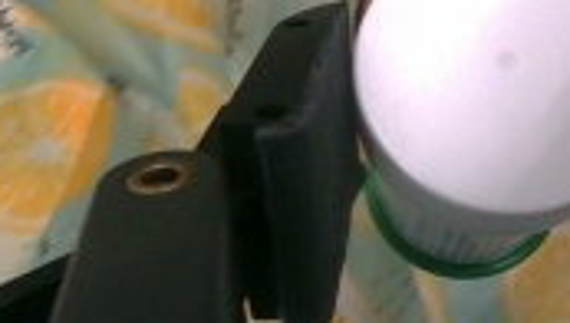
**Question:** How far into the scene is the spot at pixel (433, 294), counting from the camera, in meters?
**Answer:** Around 0.224 meters.

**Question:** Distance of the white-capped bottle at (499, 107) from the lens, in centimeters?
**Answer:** Roughly 8.3 centimeters from the viewpoint.

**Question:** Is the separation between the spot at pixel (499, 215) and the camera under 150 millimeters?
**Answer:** Yes

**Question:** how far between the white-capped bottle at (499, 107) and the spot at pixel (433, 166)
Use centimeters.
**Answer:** About 1.1 centimeters.

